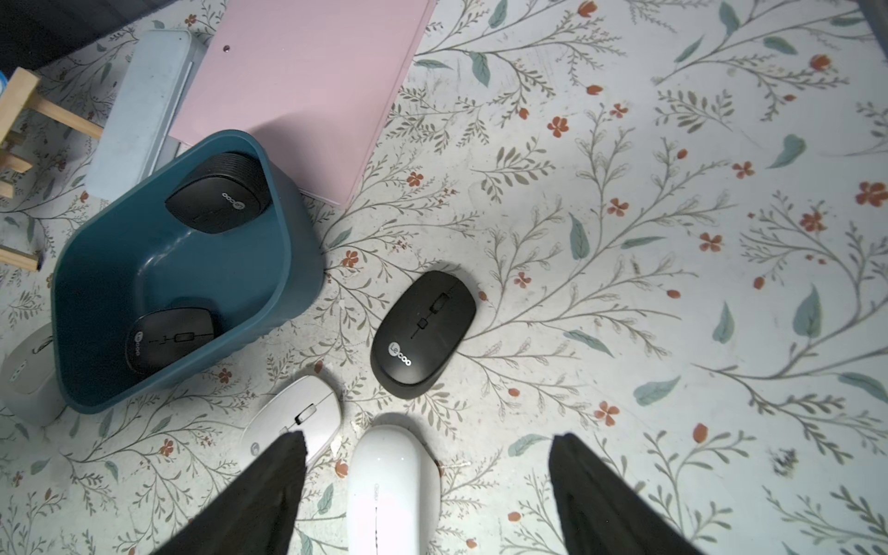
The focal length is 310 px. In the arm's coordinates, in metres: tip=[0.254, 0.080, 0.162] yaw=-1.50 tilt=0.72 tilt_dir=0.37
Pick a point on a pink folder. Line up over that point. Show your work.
Pink folder: at (306, 64)
Going straight down, the gripper lands at: (482, 388)
Gap right in the image: about -0.172 m
Gap up in the image: about 0.299 m
Image right, in the arm's axes = (cos(yaw), sin(yaw)) = (cos(-1.50), sin(-1.50)) = (0.071, -0.997)
Image up, in the arm's axes = (-sin(yaw), cos(yaw)) = (0.997, 0.071)
Move = gap right * image right + gap up * image up = -0.172 * (0.071, -0.997) + 0.299 * (0.997, 0.071) = (0.286, 0.193) m
New position = tip + move = (0.254, 0.080) + (0.286, 0.193) = (0.540, 0.273) m
Distance to move = sqrt(0.286^2 + 0.193^2) = 0.345 m
Lined up already (within 0.02 m)? 0.345 >= 0.02, so no
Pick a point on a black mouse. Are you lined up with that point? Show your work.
Black mouse: at (423, 326)
Going straight down, the gripper lands at: (482, 388)
Gap right in the image: about -0.039 m
Gap up in the image: about 0.042 m
Image right, in the arm's axes = (cos(yaw), sin(yaw)) = (cos(-1.50), sin(-1.50)) = (0.071, -0.997)
Image up, in the arm's axes = (-sin(yaw), cos(yaw)) = (0.997, 0.071)
Move = gap right * image right + gap up * image up = -0.039 * (0.071, -0.997) + 0.042 * (0.997, 0.071) = (0.039, 0.042) m
New position = tip + move = (0.254, 0.080) + (0.039, 0.042) = (0.293, 0.122) m
Distance to move = sqrt(0.039^2 + 0.042^2) = 0.057 m
Lined up (within 0.02 m)? 0.057 >= 0.02, so no
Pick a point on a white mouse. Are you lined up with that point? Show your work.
White mouse: at (393, 513)
Going straight down, the gripper lands at: (482, 388)
Gap right in the image: about -0.059 m
Gap up in the image: about -0.075 m
Image right, in the arm's axes = (cos(yaw), sin(yaw)) = (cos(-1.50), sin(-1.50)) = (0.071, -0.997)
Image up, in the arm's axes = (-sin(yaw), cos(yaw)) = (0.997, 0.071)
Move = gap right * image right + gap up * image up = -0.059 * (0.071, -0.997) + (-0.075) * (0.997, 0.071) = (-0.079, 0.053) m
New position = tip + move = (0.254, 0.080) + (-0.079, 0.053) = (0.175, 0.133) m
Distance to move = sqrt((-0.079)^2 + 0.053^2) = 0.095 m
Lined up (within 0.02 m)? 0.095 >= 0.02, so no
